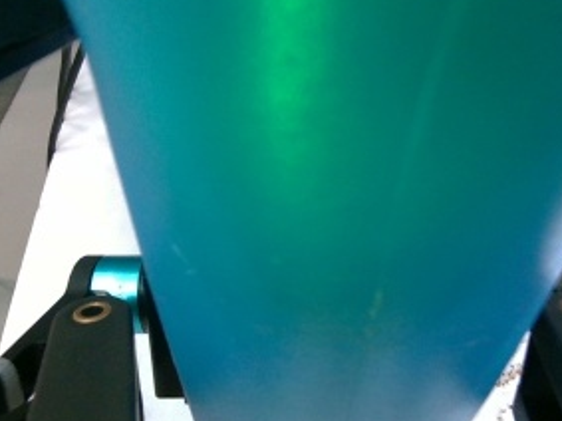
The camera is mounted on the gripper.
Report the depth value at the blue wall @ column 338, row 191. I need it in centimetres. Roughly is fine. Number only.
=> 4
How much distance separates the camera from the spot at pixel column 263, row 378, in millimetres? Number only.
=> 65
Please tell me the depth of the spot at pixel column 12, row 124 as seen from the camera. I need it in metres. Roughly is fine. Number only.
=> 1.39
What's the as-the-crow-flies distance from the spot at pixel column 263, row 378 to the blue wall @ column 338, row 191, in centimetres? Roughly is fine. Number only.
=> 4
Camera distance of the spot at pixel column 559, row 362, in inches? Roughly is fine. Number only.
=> 3
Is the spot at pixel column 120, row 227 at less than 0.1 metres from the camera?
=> no
